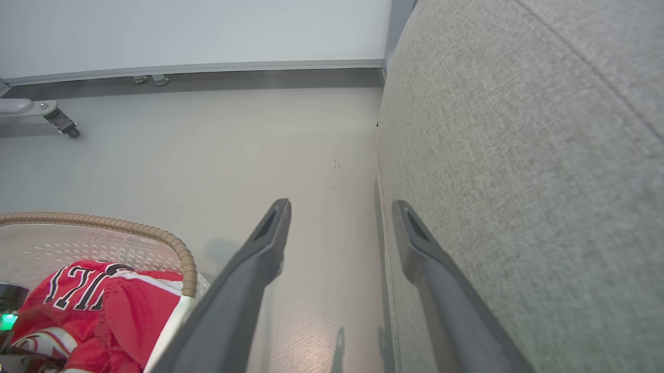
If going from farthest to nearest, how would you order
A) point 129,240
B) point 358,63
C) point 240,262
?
1. point 358,63
2. point 129,240
3. point 240,262

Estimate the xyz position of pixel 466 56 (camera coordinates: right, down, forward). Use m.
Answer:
(0.076, -0.073, 0.141)

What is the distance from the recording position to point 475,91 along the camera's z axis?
4.95 inches

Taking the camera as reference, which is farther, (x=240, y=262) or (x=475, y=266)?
(x=475, y=266)

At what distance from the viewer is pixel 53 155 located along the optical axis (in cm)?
52.4

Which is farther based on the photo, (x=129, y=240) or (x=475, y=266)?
(x=129, y=240)

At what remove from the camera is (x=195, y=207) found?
1.445ft

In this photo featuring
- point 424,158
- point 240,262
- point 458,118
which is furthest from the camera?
point 424,158

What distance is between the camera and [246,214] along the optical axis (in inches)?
16.95

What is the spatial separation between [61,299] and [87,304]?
3.2 cm

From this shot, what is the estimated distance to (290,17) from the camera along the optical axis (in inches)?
19.84

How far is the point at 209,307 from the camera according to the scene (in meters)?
0.062

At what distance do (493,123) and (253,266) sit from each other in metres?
0.114

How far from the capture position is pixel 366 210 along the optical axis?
0.430 m

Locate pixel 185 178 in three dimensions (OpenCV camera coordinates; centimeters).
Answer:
(-27.6, -1.4, 48.0)

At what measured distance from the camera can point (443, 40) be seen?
0.165m

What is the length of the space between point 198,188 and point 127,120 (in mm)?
309

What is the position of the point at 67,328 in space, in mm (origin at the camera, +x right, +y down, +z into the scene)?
(-298, 162, 270)

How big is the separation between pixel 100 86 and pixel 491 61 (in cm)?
92.0

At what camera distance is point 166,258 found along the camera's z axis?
10.83 inches

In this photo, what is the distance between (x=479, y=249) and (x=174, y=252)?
25.3 centimetres

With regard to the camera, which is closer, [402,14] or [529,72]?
[529,72]

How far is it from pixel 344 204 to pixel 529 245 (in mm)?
356
